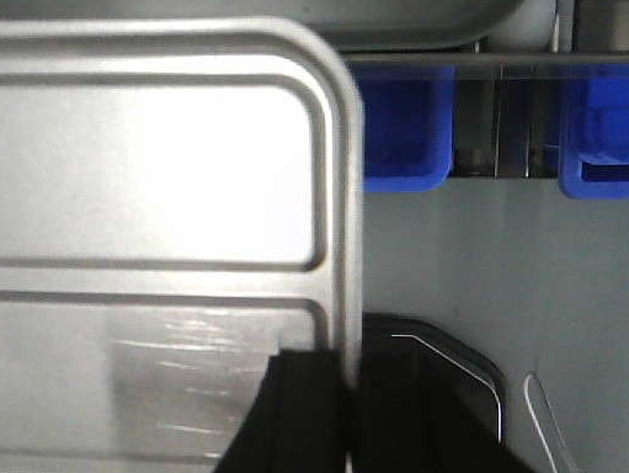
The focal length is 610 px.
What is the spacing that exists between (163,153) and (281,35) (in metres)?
0.031

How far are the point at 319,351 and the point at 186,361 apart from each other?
0.095ft

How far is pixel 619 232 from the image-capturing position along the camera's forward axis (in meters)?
0.884

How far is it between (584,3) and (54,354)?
8.22 inches

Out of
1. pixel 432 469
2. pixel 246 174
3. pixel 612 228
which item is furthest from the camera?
pixel 612 228

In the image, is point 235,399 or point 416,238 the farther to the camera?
point 416,238

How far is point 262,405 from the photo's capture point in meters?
0.098

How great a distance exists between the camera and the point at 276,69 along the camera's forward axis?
11.1 cm

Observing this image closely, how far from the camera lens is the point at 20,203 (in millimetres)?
124

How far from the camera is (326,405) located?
98 mm

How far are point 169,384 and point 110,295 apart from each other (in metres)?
0.022

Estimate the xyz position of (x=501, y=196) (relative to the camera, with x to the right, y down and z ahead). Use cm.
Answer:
(32.0, -6.9, 103.0)

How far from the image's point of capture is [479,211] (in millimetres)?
1020

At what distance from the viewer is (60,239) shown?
0.125 meters

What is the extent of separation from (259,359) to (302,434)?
0.035m

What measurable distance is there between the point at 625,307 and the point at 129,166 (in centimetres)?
91.0

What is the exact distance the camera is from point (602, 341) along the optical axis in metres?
0.892

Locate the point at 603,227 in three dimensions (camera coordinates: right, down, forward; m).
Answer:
(0.428, -0.014, 0.888)

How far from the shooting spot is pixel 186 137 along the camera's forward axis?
11.6cm

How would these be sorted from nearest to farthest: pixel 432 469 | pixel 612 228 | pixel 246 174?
pixel 432 469 → pixel 246 174 → pixel 612 228

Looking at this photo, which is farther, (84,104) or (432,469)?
(84,104)

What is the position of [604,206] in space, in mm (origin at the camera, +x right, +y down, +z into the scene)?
(482, -50, 997)

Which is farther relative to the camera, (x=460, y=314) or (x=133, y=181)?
(x=460, y=314)
